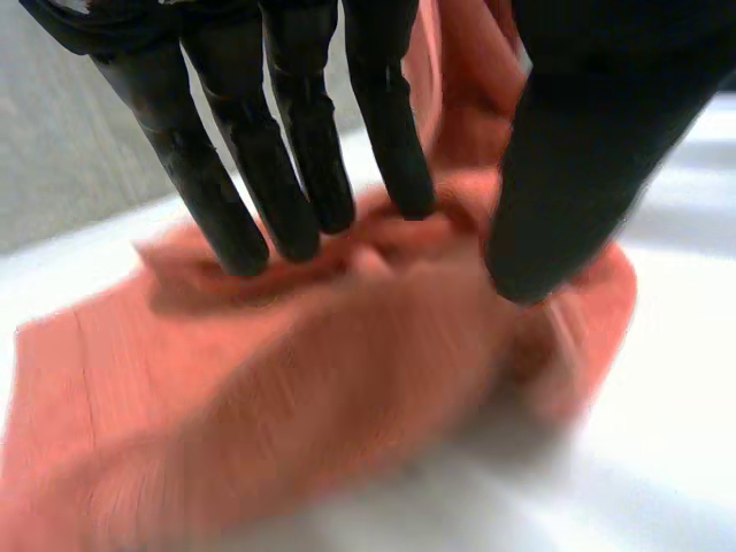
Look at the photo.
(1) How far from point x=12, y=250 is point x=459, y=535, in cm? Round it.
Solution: About 70 centimeters, straight-line.
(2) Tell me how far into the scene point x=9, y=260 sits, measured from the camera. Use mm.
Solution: Maybe 598 millimeters.
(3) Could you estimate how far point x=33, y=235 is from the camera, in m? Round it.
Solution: Close to 0.64 meters.
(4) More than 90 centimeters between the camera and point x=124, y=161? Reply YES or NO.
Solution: NO
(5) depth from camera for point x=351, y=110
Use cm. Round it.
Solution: It's about 90 centimeters away.
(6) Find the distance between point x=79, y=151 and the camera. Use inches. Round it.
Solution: About 25 inches.
